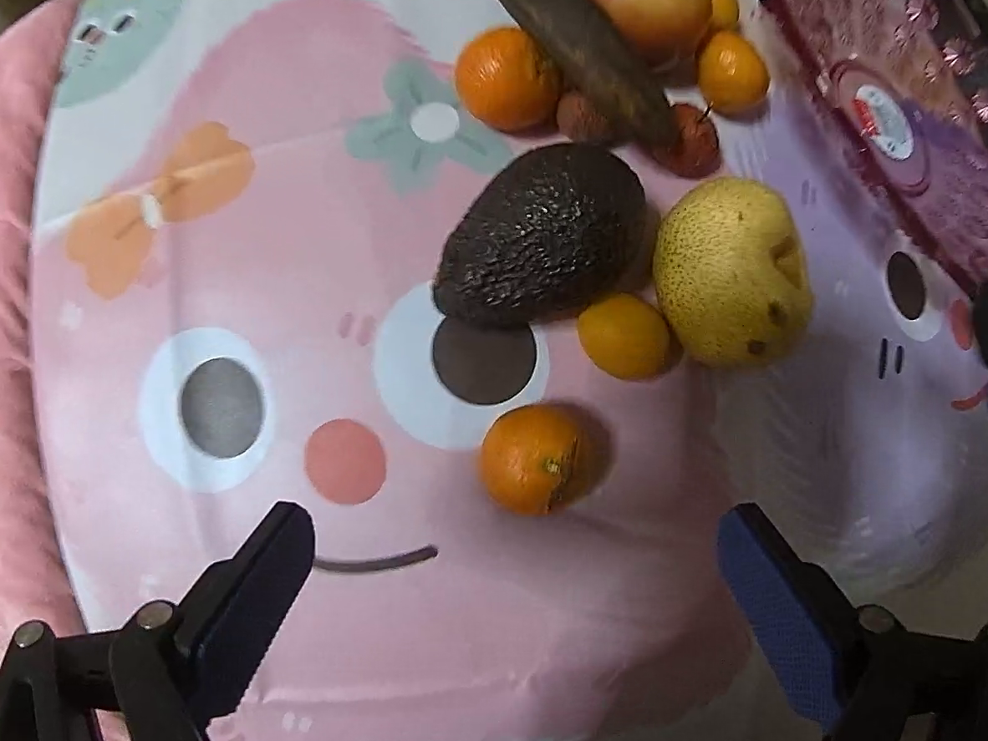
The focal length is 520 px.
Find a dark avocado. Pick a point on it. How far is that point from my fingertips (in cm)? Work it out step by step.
Where the fingertips would meet: at (510, 501), depth: about 13.1 cm
Dark avocado: at (552, 231), depth: about 15.9 cm
Forward = object depth - fingertip depth = 15.9 - 13.1 = 2.8 cm
Right of the fingertips: about 1.3 cm
Down from the fingertips: about -7.8 cm
Straight-line distance = sqrt(forward^2 + right^2 + down^2) = sqrt(2.8^2 + 1.3^2 + (-7.8)^2) = 8.4 cm
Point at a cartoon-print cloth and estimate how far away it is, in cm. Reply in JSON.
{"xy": [264, 156], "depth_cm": 19.7}
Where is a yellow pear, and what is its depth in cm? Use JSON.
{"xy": [729, 258], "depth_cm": 15.8}
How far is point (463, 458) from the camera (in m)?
0.199
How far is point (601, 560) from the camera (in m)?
0.202
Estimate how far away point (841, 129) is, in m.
0.157
